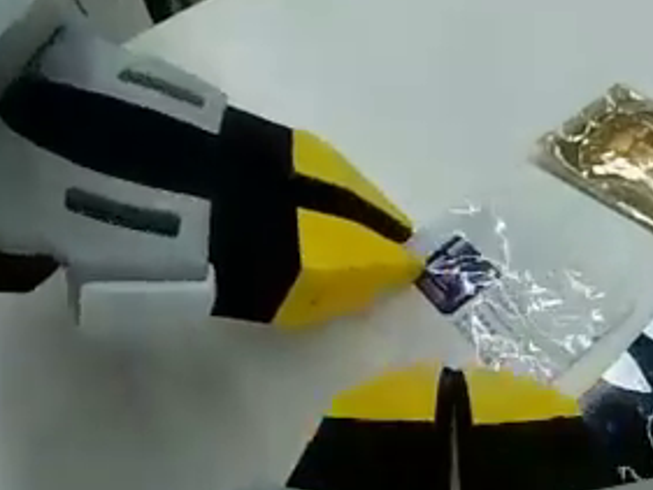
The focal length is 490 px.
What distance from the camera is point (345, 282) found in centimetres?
13.5

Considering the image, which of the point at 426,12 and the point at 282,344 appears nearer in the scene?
the point at 282,344

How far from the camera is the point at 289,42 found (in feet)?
0.925

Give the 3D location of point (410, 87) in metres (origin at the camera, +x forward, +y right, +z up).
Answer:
(0.224, 0.039, 0.076)

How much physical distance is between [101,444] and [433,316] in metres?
0.128

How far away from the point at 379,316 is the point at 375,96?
0.117 m

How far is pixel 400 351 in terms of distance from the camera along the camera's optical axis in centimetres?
14.8

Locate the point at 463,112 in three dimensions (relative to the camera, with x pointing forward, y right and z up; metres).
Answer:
(0.204, 0.059, 0.058)

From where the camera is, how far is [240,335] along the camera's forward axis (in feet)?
0.549

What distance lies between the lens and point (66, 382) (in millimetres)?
175

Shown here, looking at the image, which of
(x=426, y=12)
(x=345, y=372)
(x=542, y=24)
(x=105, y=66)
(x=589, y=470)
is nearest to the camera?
(x=589, y=470)

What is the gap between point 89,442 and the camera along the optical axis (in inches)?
6.18

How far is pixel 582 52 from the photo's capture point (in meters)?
0.210

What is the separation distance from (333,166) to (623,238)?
0.331 ft

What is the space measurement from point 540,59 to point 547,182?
0.086 metres

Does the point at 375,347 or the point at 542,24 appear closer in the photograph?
the point at 375,347

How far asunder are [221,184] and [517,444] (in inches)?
3.67

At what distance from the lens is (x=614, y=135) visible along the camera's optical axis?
171mm

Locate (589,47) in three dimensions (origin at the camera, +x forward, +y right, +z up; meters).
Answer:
(0.210, 0.132, 0.100)

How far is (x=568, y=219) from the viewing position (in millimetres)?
156

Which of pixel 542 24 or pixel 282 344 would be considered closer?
pixel 282 344

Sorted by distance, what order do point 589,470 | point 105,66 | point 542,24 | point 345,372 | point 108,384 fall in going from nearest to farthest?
1. point 589,470
2. point 105,66
3. point 345,372
4. point 108,384
5. point 542,24

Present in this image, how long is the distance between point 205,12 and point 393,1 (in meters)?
0.159
